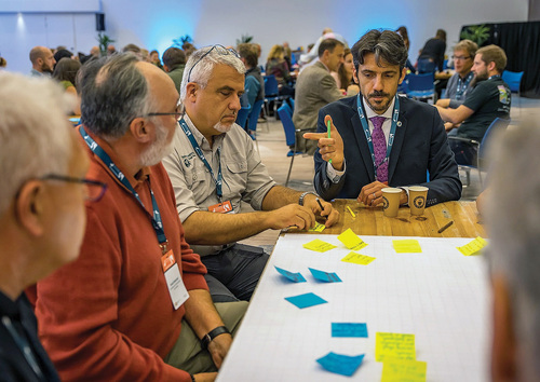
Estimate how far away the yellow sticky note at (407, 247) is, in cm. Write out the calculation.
Edges: (392, 246), (420, 246)
Actual size ≈ 9.8 cm
Size in the image = 420 - 392 = 28 px
Focal length ≈ 510 px
Depth = focal length * actual size / size in the image = 510 * 9.8 / 28 = 178.5 cm
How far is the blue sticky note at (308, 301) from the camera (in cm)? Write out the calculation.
Edges: (284, 298), (327, 302)
Actual size ≈ 11.9 cm
Size in the image = sqrt((327 - 284)^2 + (302 - 298)^2) = 43 px
Depth = focal length * actual size / size in the image = 510 * 11.9 / 43 = 141.1 cm
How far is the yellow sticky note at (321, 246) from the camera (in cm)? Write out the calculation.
Edges: (302, 245), (336, 247)
Actual size ≈ 12.0 cm
Size in the image = sqrt((336 - 302)^2 + (247 - 245)^2) = 34 px
Depth = focal length * actual size / size in the image = 510 * 12.0 / 34 = 180.0 cm
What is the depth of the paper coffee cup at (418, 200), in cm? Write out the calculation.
Edges: (418, 185), (418, 215)
Actual size ≈ 12.6 cm
Size in the image = 215 - 185 = 30 px
Depth = focal length * actual size / size in the image = 510 * 12.6 / 30 = 214.2 cm
